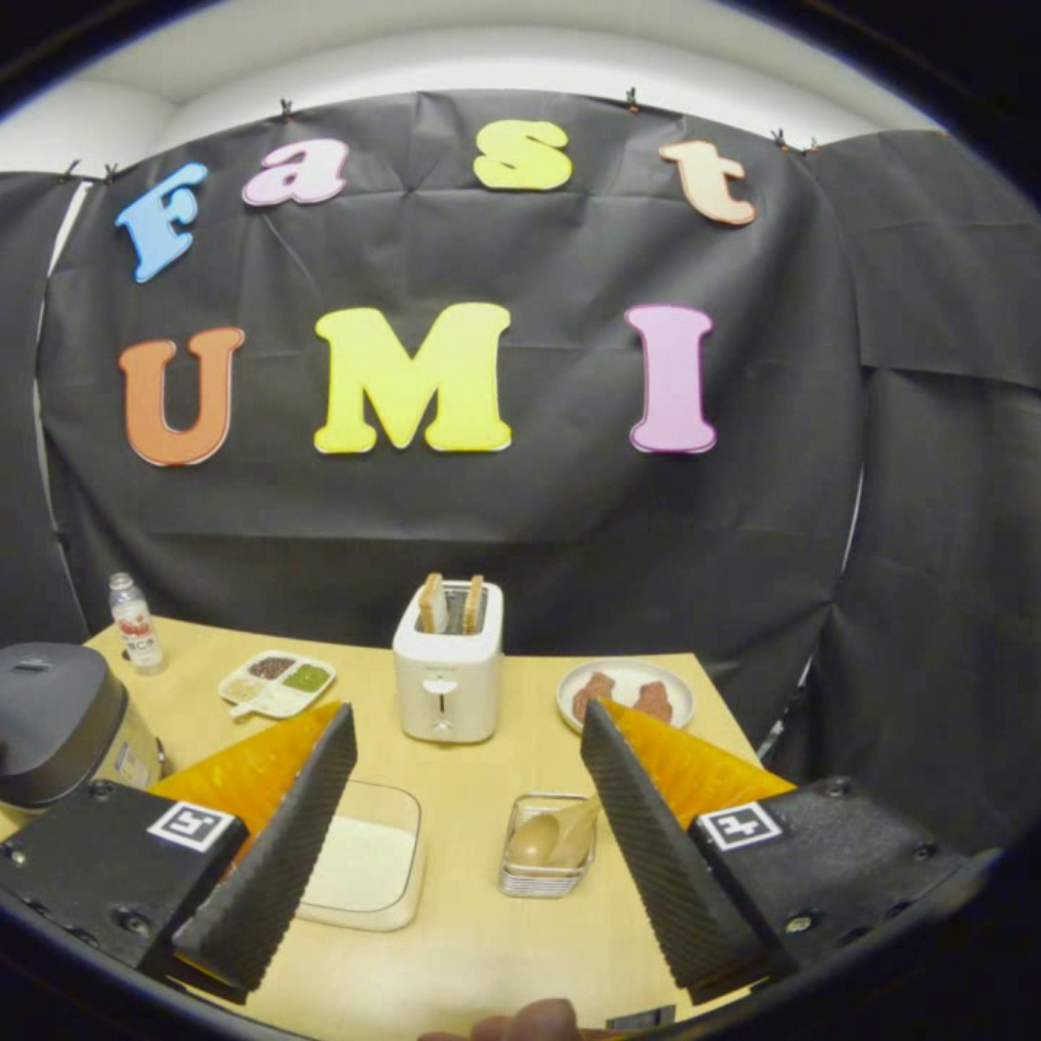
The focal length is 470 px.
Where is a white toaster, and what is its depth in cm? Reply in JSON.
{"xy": [447, 673], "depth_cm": 52.8}
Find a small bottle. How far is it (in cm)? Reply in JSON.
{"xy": [135, 622], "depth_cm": 61.3}
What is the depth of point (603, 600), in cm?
92.3
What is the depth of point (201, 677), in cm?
67.5
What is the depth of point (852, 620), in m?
0.757
